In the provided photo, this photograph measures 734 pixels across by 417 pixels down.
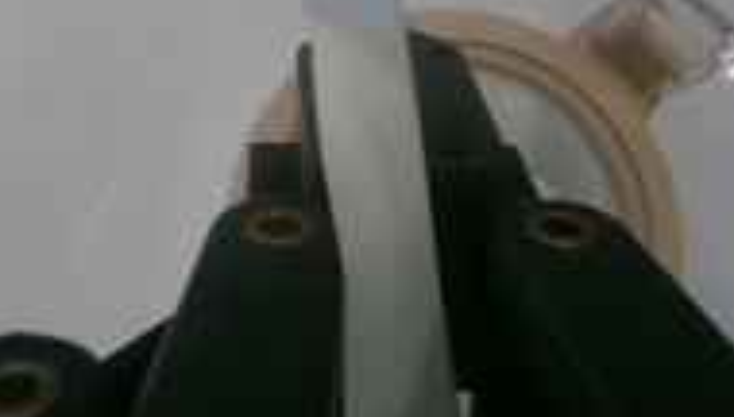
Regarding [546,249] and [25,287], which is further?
[25,287]

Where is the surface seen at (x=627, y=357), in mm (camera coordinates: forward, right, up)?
(64, 19, -11)

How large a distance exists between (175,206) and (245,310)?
6.57 inches

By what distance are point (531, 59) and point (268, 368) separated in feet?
0.338

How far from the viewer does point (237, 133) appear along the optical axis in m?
0.235

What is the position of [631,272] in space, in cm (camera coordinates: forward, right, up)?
(7.5, 2.3, -0.5)

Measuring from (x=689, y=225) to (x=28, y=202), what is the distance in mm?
189

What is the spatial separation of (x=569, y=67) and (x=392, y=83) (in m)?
0.069

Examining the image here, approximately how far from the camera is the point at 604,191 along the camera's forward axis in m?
0.162

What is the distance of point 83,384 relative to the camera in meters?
0.063

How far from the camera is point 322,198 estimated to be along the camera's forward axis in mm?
90

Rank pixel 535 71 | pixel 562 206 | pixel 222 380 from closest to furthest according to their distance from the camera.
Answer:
pixel 222 380 < pixel 562 206 < pixel 535 71

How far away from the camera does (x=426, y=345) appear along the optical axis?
8.3 centimetres

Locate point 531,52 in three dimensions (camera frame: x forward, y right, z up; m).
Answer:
(0.150, 0.029, 0.028)

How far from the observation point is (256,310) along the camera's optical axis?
0.228 feet

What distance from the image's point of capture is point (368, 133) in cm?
9.0

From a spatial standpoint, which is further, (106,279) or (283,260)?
(106,279)

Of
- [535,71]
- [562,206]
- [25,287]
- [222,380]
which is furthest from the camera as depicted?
[25,287]

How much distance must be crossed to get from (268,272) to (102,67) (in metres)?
0.176

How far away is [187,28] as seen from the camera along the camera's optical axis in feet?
0.775

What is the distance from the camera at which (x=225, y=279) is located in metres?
0.073

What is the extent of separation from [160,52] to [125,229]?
51 millimetres

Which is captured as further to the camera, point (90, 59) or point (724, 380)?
point (90, 59)
